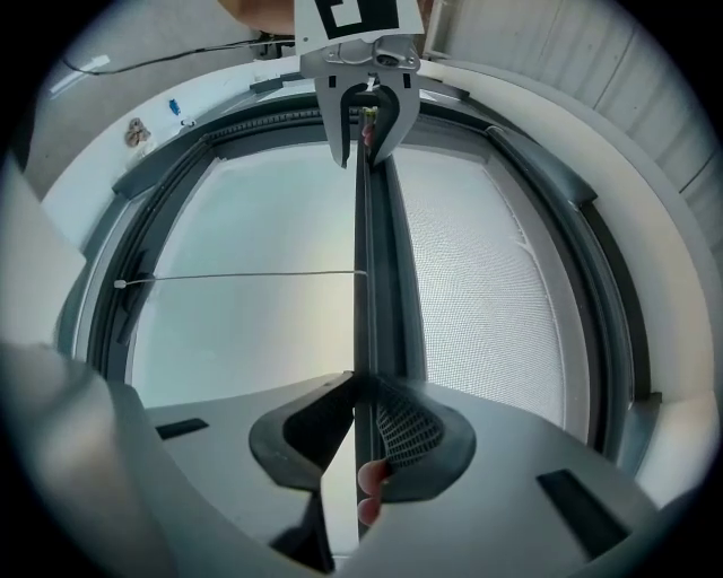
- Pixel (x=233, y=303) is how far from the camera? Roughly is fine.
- 8 inches
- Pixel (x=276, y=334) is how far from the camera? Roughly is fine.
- 8 inches
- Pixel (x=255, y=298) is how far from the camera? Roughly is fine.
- 8 inches
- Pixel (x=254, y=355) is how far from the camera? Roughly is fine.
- 7 inches
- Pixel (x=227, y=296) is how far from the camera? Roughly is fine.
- 8 inches
